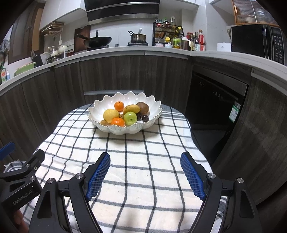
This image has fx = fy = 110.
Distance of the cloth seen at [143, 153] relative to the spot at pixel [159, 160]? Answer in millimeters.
Roughly 49 mm

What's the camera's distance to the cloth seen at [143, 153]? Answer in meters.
Roughly 0.299 m

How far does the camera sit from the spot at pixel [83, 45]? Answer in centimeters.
Roughly 103.5 cm

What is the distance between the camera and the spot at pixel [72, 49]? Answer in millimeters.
Roughly 1008 mm

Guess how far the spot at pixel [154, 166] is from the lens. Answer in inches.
Roughly 10.4 in

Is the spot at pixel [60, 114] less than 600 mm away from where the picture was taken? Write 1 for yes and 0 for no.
0

